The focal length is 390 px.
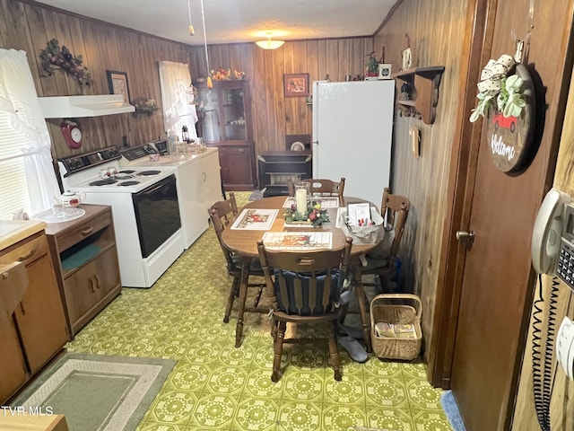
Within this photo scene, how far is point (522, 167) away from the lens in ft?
4.12

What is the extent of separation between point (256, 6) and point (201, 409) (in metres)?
3.21

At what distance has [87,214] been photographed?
286 centimetres

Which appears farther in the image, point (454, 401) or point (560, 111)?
point (454, 401)

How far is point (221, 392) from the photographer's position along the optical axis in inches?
83.8

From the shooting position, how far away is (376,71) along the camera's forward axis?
14.2 feet

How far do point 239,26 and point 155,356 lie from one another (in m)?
3.62

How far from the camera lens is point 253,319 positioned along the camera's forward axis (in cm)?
283

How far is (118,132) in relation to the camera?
4066 millimetres

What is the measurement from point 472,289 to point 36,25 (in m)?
3.52

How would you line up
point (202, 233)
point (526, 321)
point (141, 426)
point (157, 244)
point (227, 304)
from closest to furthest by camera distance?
point (526, 321) → point (141, 426) → point (227, 304) → point (157, 244) → point (202, 233)

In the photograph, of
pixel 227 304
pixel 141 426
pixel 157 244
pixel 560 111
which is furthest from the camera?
pixel 157 244

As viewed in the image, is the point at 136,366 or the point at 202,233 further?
the point at 202,233

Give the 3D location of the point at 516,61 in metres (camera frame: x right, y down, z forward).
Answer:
(0.75, -0.50, 1.26)

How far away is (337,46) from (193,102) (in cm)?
237

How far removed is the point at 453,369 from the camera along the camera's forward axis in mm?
2047

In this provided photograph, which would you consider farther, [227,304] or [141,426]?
[227,304]

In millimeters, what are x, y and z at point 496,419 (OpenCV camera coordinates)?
(794, 773, 1465)

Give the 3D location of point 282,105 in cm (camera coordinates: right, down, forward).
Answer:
(-6, -174, 613)

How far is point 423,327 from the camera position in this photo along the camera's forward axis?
2.38 metres

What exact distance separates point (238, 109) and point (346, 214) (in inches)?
160

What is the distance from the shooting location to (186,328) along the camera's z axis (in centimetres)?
275

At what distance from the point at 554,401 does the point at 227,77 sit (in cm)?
568
